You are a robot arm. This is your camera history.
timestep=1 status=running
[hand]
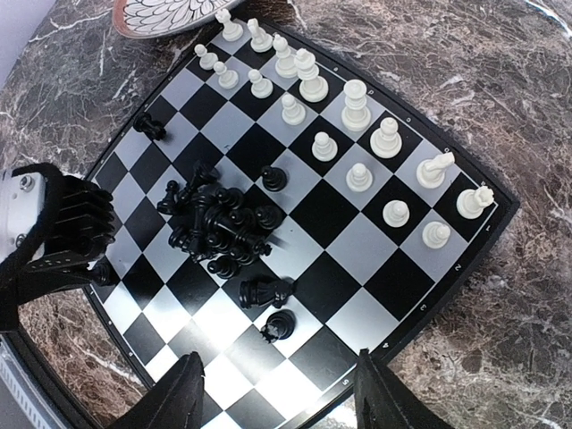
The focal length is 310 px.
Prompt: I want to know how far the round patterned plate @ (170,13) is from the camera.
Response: 269 mm

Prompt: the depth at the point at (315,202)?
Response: 188 mm

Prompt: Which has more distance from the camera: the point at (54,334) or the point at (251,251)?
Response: The point at (54,334)

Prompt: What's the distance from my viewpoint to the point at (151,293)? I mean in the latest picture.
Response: 208 mm

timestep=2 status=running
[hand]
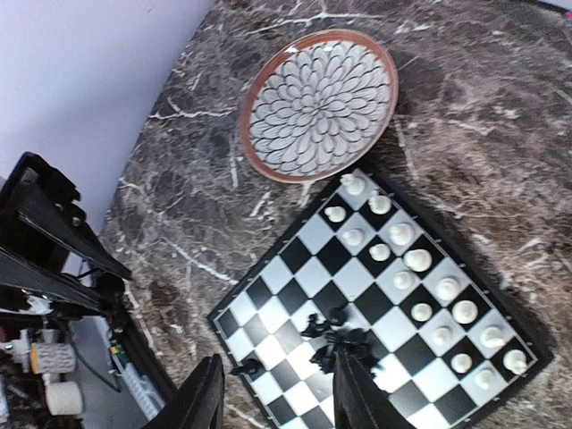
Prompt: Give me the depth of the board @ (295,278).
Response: 322 mm

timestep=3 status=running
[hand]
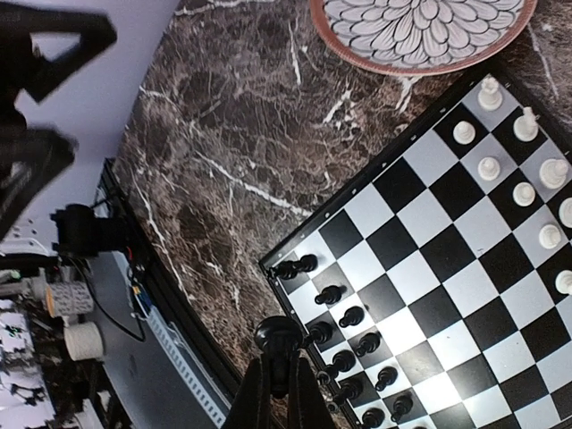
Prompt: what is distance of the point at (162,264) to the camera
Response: 454 mm

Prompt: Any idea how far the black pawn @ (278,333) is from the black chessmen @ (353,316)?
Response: 153 mm

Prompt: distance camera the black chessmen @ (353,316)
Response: 235 mm

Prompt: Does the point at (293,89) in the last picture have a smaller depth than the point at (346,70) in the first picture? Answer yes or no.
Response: No

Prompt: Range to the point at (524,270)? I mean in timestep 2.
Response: 208 mm

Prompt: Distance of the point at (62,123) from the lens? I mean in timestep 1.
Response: 301 mm

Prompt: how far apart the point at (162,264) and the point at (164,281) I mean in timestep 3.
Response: 27 mm

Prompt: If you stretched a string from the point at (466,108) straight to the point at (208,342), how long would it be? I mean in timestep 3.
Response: 396 mm

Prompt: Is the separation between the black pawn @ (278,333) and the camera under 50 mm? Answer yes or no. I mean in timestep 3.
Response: No

